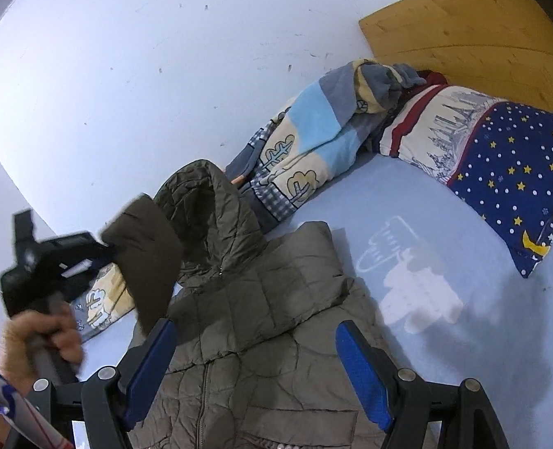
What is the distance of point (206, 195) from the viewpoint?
560 millimetres

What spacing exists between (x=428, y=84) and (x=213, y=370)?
864 millimetres

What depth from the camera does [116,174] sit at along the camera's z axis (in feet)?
3.23

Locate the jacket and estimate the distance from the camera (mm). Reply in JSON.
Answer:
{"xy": [259, 360], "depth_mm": 306}

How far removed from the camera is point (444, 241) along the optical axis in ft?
1.08

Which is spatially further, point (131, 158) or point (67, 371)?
point (131, 158)

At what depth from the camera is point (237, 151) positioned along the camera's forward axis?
1.04 metres

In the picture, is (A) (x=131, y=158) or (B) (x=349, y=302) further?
(A) (x=131, y=158)

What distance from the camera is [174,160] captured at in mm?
1012

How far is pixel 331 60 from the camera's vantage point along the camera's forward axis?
35.22 inches

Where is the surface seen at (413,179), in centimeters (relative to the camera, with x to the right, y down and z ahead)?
(30.0, -10.5, 48.6)

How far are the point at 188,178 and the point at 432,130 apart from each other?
56.8 centimetres

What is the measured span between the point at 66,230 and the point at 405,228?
60.65 inches

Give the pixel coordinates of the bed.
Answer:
(465, 340)

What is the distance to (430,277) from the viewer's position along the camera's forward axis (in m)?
0.30

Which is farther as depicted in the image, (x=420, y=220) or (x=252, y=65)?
(x=252, y=65)

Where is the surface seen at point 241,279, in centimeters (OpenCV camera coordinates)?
(-6.8, 10.7, 47.6)

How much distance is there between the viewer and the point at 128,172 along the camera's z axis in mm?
993

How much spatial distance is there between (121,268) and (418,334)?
1.187ft
